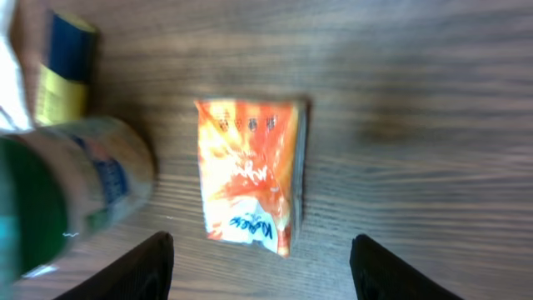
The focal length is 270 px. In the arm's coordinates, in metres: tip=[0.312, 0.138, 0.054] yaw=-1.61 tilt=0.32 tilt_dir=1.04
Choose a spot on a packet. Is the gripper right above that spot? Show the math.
Packet: pixel (251, 132)
Where the gripper would land: (282, 209)
Gap right in the image: about -0.015 m
Gap up in the image: about 0.033 m
Image right, in the arm's axes = (cos(yaw), sin(yaw)) = (cos(-1.61), sin(-1.61)) = (-0.039, -0.999)
Image up, in the arm's axes = (-sin(yaw), cos(yaw)) = (0.999, -0.039)
Move = gap right * image right + gap up * image up = -0.015 * (-0.039, -0.999) + 0.033 * (0.999, -0.039) = (0.034, 0.014) m
New position = tip + move = (0.312, 0.138) + (0.034, 0.014) = (0.346, 0.152) m
Distance to move = sqrt(0.034^2 + 0.014^2) = 0.037 m
Lined up (within 0.02 m)? 0.037 >= 0.02, so no
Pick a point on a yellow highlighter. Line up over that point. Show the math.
Yellow highlighter: pixel (65, 71)
Where the gripper would land: (282, 209)
Gap right in the image: about -0.137 m
Gap up in the image: about 0.060 m
Image right, in the arm's axes = (cos(yaw), sin(yaw)) = (cos(-1.61), sin(-1.61)) = (-0.039, -0.999)
Image up, in the arm's axes = (-sin(yaw), cos(yaw)) = (0.999, -0.039)
Move = gap right * image right + gap up * image up = -0.137 * (-0.039, -0.999) + 0.060 * (0.999, -0.039) = (0.065, 0.135) m
New position = tip + move = (0.312, 0.138) + (0.065, 0.135) = (0.377, 0.273) m
Distance to move = sqrt(0.065^2 + 0.135^2) = 0.150 m
Already lined up (within 0.02 m)? 0.150 >= 0.02, so no
